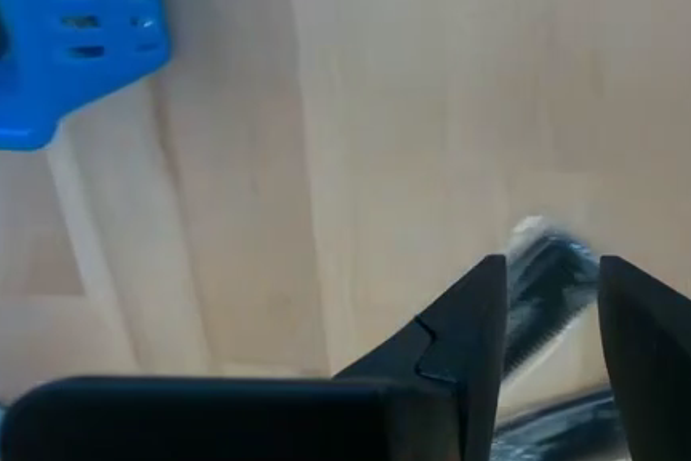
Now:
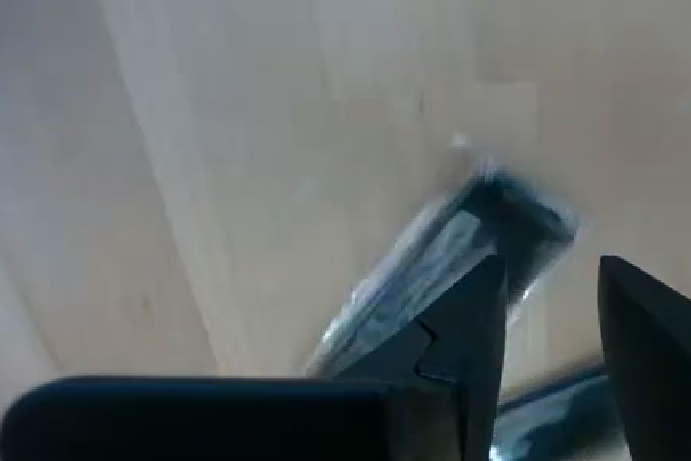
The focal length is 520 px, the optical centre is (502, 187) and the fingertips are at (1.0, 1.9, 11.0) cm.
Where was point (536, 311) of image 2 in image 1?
[574, 339]
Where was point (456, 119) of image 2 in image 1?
[531, 194]
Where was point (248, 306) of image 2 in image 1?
[359, 316]
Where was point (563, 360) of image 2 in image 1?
[597, 378]
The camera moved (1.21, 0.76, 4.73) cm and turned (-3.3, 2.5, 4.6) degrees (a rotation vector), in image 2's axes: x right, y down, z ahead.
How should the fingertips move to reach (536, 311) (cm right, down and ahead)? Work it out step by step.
In image 1: (574, 339)
Lens distortion: small
With the camera's turn undone = (574, 339) rotated by (3.3, -2.5, -4.6) degrees = (561, 301)
Parallax in x = 561 − 536 = 25 px
Pixels from centre = 561 − 502 = 59 px
Depth = (focal length × move right − pixels from centre × move ahead) / parallax = (520 × 1.21 − 59 × 4.73) / 25 = (629.2 − 279.07) / 25 = 350.13 / 25 = 14.0 cm
Right of the camera = (x − centre x) × depth / focal length = (536 − 502) × 14.0 / 520 = 0.9 cm
Down from the camera = (y − centre y) × depth / focal length = (311 − 187) × 14.0 / 520 = 3.3 cm
Offset = (right, down, depth) − fingertips = (0.9, 3.3, 14.0) − (1.0, 1.9, 11.0) = (-0.1, 1.4, 3.0) cm
Between the fingers? no
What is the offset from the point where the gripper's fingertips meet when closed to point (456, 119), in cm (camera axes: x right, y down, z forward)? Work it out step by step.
In image 1: (531, 194)
Lens distortion: small
With the camera's turn undone = (531, 194) rotated by (3.3, -2.5, -4.6) degrees = (508, 163)
Parallax in x = 508 − 456 = 52 px
Pixels from centre = 508 − 502 = 6 px
Depth = (focal length × move right − pixels from centre × move ahead) / parallax = (520 × 1.21 − 6 × 4.73) / 52 = (629.2 − 28.38) / 52 = 600.82 / 52 = 11.6 cm
Right of the camera = (x − centre x) × depth / focal length = (456 − 502) × 11.6 / 520 = -1.0 cm
Down from the camera = (y − centre y) × depth / focal length = (119 − 187) × 11.6 / 520 = -1.5 cm
Offset = (right, down, depth) − fingertips = (-1.0, -1.5, 11.6) − (1.0, 1.9, 11.0) = (-2.0, -3.4, 0.6) cm
Between the fingers? no
